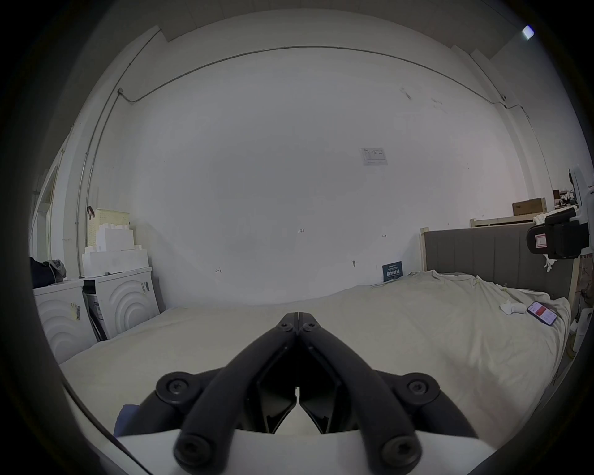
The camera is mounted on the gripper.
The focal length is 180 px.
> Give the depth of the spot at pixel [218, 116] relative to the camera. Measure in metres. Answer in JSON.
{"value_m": 1.23}
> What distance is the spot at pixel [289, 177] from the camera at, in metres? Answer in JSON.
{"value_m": 1.22}
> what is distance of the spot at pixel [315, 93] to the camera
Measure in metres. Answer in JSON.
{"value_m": 1.23}
